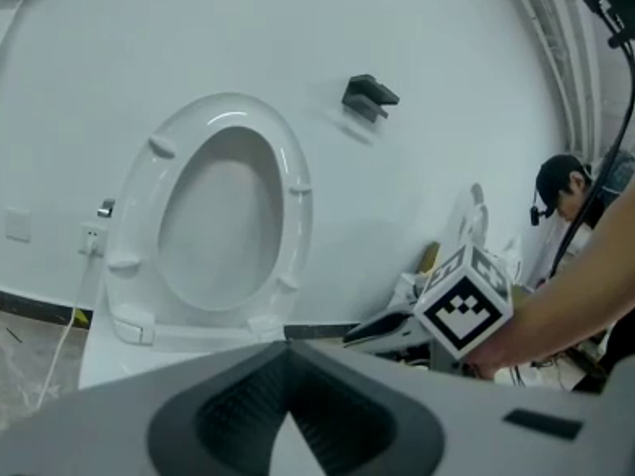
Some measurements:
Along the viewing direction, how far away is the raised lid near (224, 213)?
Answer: 45.5cm
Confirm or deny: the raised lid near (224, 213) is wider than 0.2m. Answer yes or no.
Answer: yes
